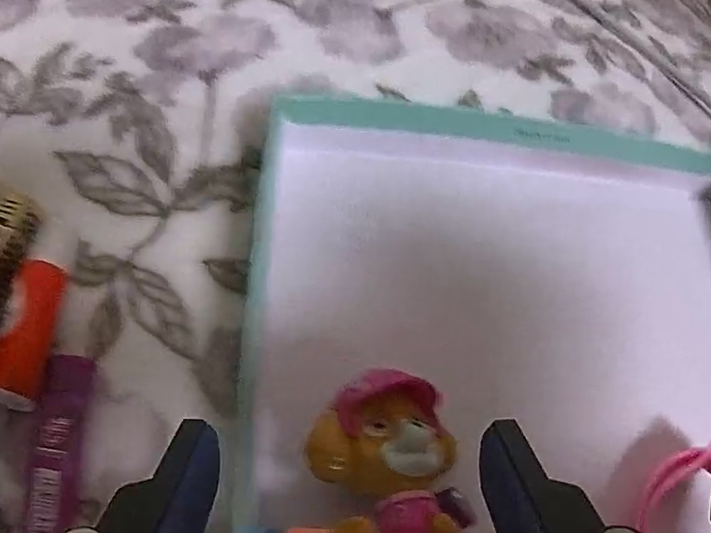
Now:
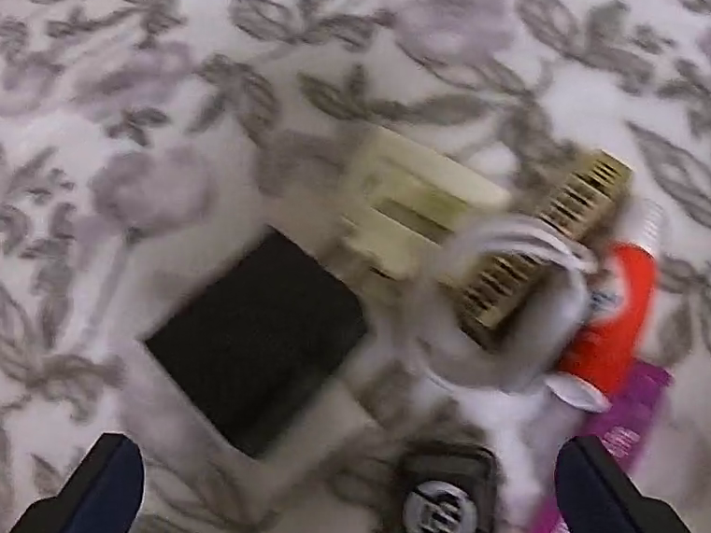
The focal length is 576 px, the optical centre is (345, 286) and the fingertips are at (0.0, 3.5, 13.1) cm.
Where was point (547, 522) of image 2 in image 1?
[26, 516]
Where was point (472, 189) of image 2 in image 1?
out of view
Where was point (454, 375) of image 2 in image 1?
out of view
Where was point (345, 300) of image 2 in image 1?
out of view
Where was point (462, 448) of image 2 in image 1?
out of view
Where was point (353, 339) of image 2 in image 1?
out of view
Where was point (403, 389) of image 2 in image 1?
out of view
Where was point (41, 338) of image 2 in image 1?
out of view
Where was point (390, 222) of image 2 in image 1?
out of view
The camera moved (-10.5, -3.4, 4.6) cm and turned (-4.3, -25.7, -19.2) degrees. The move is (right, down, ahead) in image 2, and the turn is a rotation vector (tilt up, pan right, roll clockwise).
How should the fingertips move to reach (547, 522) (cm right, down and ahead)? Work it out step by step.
In image 1: (26, 516)
Lens distortion: too large to triangulate
Estimated depth ≈ 15.4 cm
Right of the camera ≈ 6.0 cm
Down from the camera ≈ 7.0 cm
Offset = (right, down, depth) - fingertips = (6.0, 7.0, 15.4) - (0.0, 3.5, 13.1) = (6.0, 3.5, 2.3) cm
Between the fingers? no
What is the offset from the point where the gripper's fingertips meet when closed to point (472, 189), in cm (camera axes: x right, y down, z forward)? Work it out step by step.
In image 1: out of view, so can't triangulate
Estimated depth ≈ 17.5 cm
Right of the camera ≈ 4.0 cm
Down from the camera ≈ -3.0 cm
Offset = (right, down, depth) - fingertips = (4.0, -3.0, 17.5) - (0.0, 3.5, 13.1) = (4.0, -6.5, 4.4) cm
Between the fingers? no
